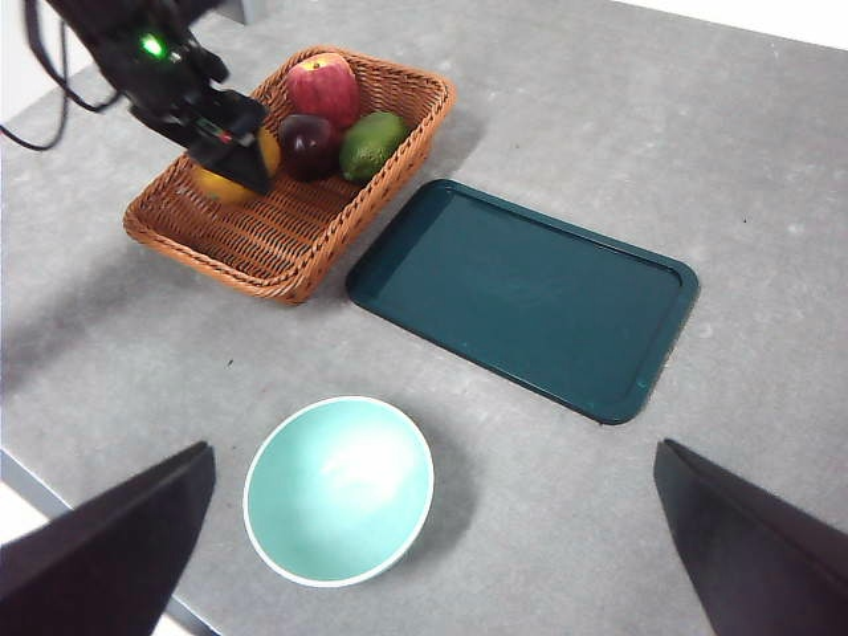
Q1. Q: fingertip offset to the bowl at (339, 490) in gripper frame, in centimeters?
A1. 6.9cm to the left, 20.1cm down and 25.2cm forward

